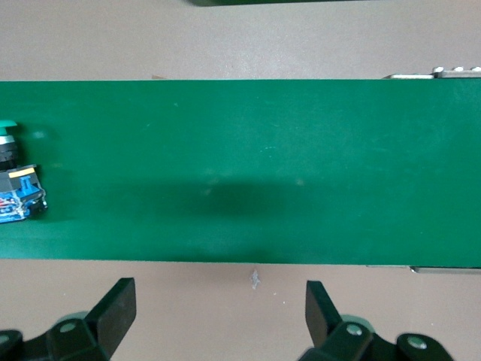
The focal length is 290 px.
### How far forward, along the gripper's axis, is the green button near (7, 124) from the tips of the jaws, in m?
0.078 m.

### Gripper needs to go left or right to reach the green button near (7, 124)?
Left.

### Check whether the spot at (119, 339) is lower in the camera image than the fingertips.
Yes.

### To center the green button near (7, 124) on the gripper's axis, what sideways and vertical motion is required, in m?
0.175 m left, then 0.097 m up.

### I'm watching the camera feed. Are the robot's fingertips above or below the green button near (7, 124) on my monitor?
Below.

